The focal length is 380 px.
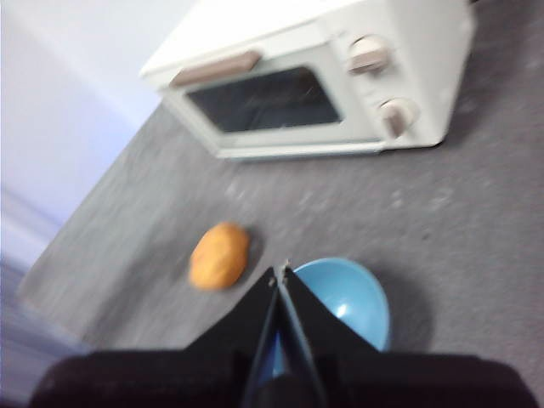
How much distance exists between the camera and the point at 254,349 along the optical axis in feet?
0.264

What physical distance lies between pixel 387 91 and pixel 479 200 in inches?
5.55

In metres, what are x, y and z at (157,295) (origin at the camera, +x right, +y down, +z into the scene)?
(-0.172, 0.132, 0.546)

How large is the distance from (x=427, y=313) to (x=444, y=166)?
16.9 centimetres

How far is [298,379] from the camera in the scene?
0.076 meters

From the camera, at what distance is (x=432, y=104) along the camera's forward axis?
382 millimetres

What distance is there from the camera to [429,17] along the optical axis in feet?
1.208

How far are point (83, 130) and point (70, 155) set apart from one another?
3.92 inches

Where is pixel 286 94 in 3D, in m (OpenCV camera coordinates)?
(0.008, -0.127, 0.452)

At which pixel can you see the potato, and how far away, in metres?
[219, 256], 0.457 metres

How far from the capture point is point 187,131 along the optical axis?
819 millimetres

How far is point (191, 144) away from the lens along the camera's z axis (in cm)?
77.2

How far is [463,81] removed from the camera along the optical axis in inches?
19.21

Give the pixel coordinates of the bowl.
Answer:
(348, 297)

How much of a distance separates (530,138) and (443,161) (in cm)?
8.4

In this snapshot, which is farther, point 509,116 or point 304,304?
point 509,116

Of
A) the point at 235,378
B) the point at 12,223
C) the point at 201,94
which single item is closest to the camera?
the point at 235,378

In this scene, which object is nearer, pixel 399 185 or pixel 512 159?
pixel 512 159

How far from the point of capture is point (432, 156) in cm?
44.2
